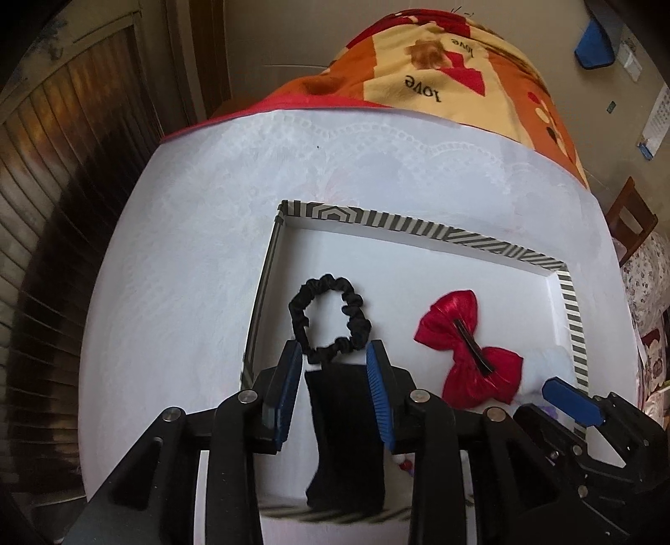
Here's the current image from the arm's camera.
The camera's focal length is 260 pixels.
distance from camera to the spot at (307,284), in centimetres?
around 19.1 cm

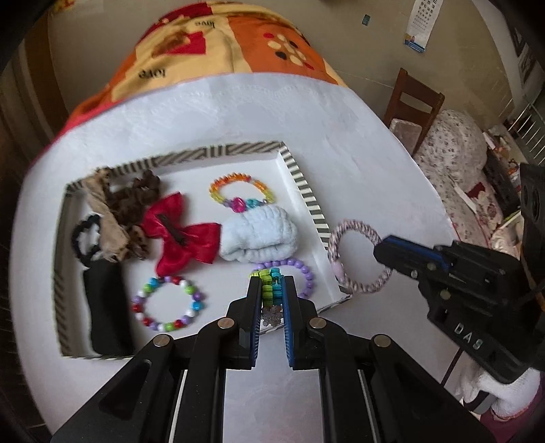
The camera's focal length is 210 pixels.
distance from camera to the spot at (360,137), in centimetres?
around 38.4 cm

